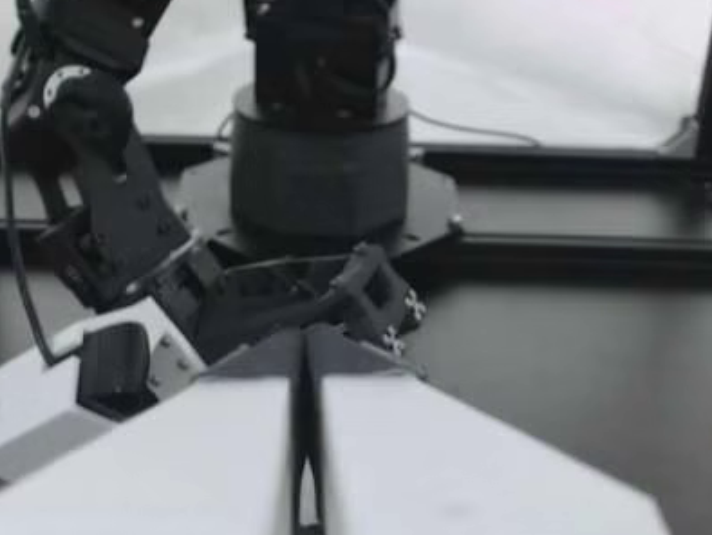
Q1. Depth comparison between the spot at (441, 147) and the spot at (349, 9): which is farther?
A1. the spot at (441, 147)

Q2. Depth comparison between the spot at (454, 150) and the spot at (660, 461): which is farther?
A2. the spot at (454, 150)

Q3. Depth comparison between the spot at (306, 85) and the spot at (479, 40): which is farther?
A3. the spot at (479, 40)

Q4. how far away is the spot at (479, 40) from the spot at (660, 461)
Answer in cm.
A4. 50.5 cm

Q5. please estimate depth for the spot at (438, 210)
Answer in cm.
A5. 79.8 cm

Q6. What is the Euclidean distance between the spot at (306, 85) and the spot at (441, 147) in cm?
A6. 22.8 cm

Q7. Calculate the distance from the spot at (438, 210) to the spot at (349, 9). Answer in cm.
A7. 18.2 cm

